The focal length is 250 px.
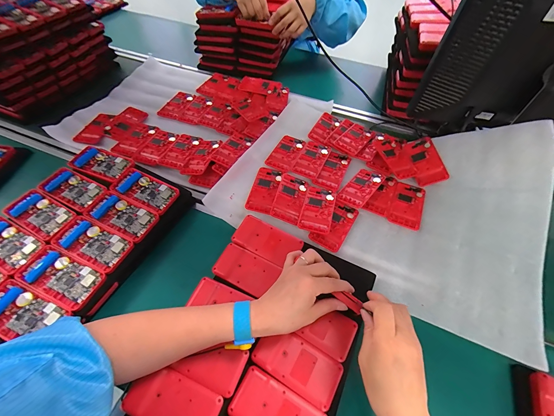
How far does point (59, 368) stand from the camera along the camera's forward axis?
0.816 ft

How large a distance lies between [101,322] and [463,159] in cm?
68.8

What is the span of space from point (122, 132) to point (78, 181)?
180 millimetres

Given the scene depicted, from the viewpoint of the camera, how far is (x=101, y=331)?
0.297 m

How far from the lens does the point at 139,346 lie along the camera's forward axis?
29.1 centimetres

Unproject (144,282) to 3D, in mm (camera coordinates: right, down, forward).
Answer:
(-225, 126, 429)

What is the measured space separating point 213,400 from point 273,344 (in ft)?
0.333

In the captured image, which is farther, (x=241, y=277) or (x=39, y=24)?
(x=39, y=24)

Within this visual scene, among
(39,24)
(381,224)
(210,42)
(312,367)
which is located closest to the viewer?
(312,367)

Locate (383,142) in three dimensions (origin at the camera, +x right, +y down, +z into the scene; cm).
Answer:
(25.8, -15.9, 61.7)

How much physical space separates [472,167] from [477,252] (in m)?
0.178

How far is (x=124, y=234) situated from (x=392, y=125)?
705 millimetres

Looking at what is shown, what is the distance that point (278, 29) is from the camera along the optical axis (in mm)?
694

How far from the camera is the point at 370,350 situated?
28.4 centimetres

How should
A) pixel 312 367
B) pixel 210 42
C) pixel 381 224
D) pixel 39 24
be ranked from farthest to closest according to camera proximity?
pixel 210 42 > pixel 39 24 > pixel 381 224 > pixel 312 367

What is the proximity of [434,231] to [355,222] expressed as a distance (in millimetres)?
152

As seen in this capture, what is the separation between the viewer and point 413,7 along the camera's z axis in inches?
27.72

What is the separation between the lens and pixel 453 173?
549 mm

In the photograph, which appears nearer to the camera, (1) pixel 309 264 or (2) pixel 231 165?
(1) pixel 309 264

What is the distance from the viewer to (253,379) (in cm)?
34.3

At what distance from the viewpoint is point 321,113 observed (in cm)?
70.3

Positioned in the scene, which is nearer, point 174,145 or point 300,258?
point 300,258

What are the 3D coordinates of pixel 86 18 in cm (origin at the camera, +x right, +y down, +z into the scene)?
(-49.5, -49.3, 66.1)
